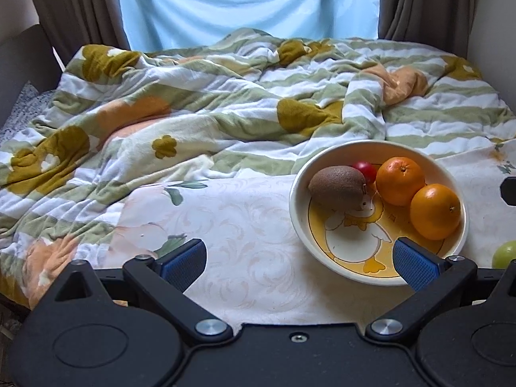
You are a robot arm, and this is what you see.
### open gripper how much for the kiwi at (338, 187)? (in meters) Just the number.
0.06

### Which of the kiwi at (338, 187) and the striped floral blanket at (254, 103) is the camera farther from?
striped floral blanket

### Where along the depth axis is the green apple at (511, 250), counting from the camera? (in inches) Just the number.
9

